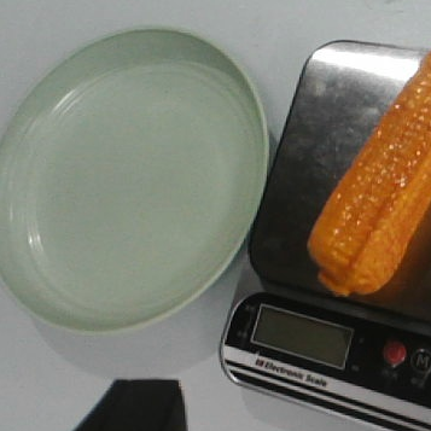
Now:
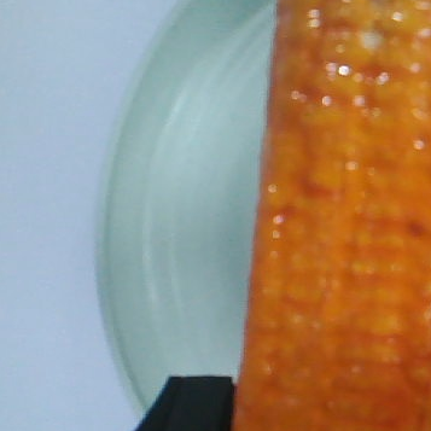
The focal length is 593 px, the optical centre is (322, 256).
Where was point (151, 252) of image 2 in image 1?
[14, 193]
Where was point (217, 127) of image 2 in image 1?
[56, 139]
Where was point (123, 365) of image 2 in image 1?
out of view
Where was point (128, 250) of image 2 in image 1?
[2, 190]
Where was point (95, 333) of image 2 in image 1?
out of view
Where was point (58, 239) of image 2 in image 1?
out of view
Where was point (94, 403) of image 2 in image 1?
out of view
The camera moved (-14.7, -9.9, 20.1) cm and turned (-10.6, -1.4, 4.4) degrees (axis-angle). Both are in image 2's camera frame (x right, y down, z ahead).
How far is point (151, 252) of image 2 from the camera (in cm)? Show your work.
In image 1: (14, 193)
Lens distortion: small
Without the rotation = (14, 193) rotated by (10.6, 1.4, -4.4) degrees = (14, 104)
Parallax in y = 104 - 252 = -148 px
Pixels from centre = 104 - 256 = -152 px
Depth = (focal length * move down - pixels from centre * move ahead) / parallax = (593 * (-9.9) - (-152) * 20.1) / (-148) = (-5870.7 - (-3055.2)) / (-148) = -2815.5 / (-148) = 19.0 cm
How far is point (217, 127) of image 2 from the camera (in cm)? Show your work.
In image 1: (56, 139)
Lens distortion: small
Without the rotation = (56, 139) rotated by (10.6, 1.4, -4.4) degrees = (47, 43)
Parallax in x = 47 - 217 = -170 px
Pixels from centre = 47 - 322 = -275 px
Depth = (focal length * move right - pixels from centre * move ahead) / parallax = (593 * (-14.7) - (-275) * 20.1) / (-170) = (-8717.1 - (-5527.5)) / (-170) = -3189.6 / (-170) = 18.8 cm
